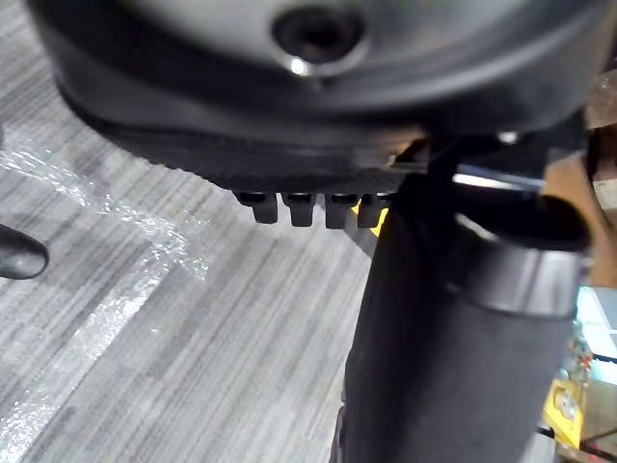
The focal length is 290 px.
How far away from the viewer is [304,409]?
0.764 metres

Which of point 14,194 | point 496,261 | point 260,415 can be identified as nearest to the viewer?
point 496,261

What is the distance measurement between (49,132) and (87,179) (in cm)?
10.4

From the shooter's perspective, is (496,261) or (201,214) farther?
(201,214)

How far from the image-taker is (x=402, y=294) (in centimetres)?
6.0

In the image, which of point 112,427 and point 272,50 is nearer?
point 272,50

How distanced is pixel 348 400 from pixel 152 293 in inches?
24.35

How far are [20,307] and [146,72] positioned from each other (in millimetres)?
652

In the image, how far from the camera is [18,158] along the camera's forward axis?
50.1cm

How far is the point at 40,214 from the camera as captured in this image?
0.509 metres

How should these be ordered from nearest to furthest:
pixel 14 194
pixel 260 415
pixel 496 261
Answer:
pixel 496 261
pixel 14 194
pixel 260 415

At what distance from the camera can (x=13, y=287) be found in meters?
0.479

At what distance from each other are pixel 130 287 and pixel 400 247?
646mm

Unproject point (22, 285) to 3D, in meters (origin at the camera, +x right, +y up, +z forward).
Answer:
(-0.504, -0.063, 0.487)

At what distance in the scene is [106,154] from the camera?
575 millimetres

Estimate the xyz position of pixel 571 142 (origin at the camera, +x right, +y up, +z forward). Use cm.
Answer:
(4.9, 2.1, 5.8)

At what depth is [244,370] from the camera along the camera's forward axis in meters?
0.680

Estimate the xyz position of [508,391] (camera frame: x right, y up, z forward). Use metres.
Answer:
(0.034, -0.026, 0.053)

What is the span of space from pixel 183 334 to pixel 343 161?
2.143 ft

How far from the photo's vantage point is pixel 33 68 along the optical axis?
0.531 meters

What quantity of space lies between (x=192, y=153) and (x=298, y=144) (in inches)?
1.06

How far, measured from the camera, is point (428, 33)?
0.049 m

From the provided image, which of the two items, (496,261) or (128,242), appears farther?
(128,242)
